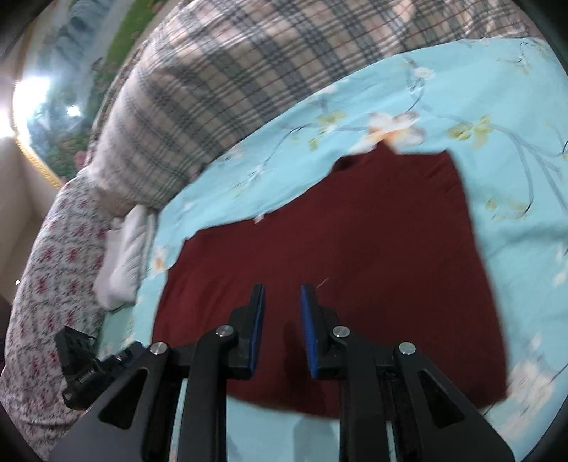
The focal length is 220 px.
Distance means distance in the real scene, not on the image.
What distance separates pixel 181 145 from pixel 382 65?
1.493ft

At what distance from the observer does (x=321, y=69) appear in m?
0.305

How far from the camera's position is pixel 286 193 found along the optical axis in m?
0.322

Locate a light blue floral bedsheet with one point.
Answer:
(461,106)

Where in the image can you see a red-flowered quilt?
(46, 284)

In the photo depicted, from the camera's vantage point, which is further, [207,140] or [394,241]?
[207,140]

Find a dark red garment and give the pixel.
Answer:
[355, 248]

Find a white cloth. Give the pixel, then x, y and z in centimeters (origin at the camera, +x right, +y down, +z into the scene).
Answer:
(124, 256), at (-49.4, 6.5, 54.1)

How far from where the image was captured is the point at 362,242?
174 mm

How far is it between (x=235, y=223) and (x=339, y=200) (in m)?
0.172

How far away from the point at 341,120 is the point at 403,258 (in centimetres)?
25.2

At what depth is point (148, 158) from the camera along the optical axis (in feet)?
1.501

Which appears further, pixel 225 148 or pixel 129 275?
pixel 129 275

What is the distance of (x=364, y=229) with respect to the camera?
180 mm

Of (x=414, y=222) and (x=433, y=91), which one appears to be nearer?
(x=414, y=222)

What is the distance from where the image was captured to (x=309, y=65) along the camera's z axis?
0.303 m

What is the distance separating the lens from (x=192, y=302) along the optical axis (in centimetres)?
27.7

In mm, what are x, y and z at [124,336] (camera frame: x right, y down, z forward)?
(-468, 297, 460)

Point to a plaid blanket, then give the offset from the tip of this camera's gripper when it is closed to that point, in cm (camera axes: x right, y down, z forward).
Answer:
(213, 89), offset (-13.8, -32.1, 20.9)

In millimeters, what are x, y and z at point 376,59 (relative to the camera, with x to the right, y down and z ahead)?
(168, -318, 270)

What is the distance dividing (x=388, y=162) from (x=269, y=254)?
0.164 metres

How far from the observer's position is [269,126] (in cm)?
38.8
